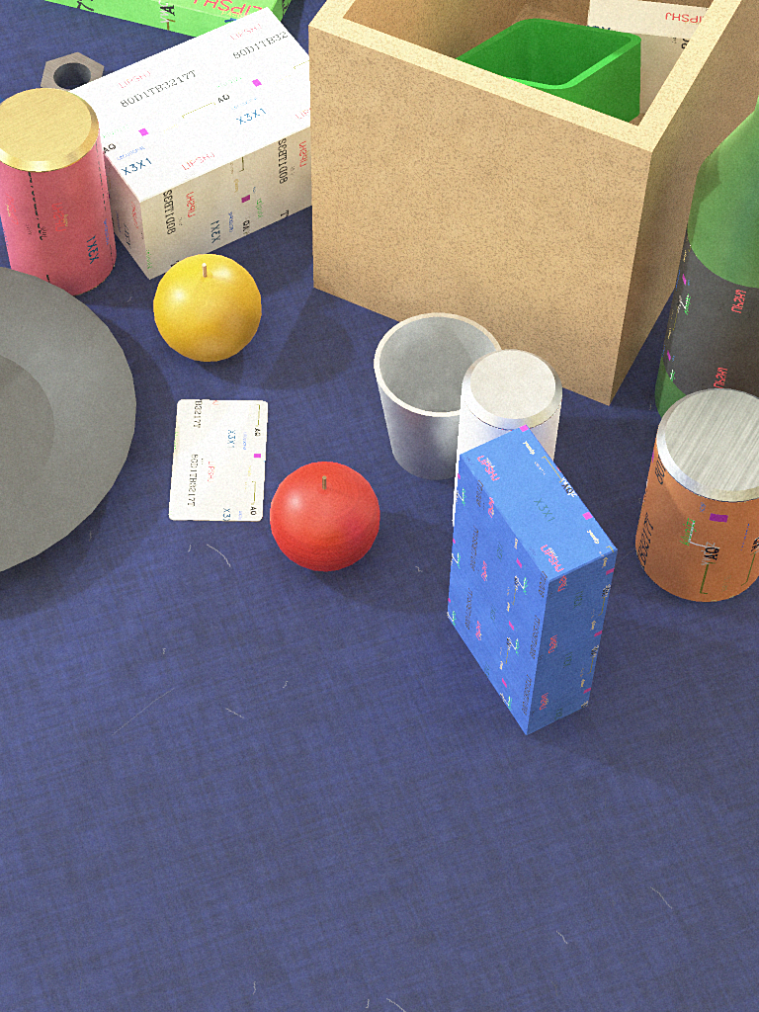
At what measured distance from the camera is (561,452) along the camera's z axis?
4.194 feet

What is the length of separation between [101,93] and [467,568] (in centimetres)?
40.8

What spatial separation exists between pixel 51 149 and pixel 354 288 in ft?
0.67

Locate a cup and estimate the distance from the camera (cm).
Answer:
(427,382), 127.3 cm

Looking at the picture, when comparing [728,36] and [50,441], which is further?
[50,441]

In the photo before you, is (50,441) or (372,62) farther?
(50,441)

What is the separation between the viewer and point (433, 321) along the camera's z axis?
123.7 centimetres

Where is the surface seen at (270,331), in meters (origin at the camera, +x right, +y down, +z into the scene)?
(-0.067, -0.107, 1.326)

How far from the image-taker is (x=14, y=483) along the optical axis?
125.6cm

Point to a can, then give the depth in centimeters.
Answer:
(54, 190), 125.3 centimeters

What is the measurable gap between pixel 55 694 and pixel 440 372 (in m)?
0.29

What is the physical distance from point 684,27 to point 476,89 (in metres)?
0.28

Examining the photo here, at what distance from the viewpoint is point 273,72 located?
4.417ft

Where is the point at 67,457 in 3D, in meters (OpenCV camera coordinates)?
(-0.182, -0.029, 1.262)

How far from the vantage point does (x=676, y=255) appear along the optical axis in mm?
1309

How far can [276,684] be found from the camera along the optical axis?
1.19 m

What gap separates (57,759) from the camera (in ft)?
3.81

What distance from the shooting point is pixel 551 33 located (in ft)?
4.50
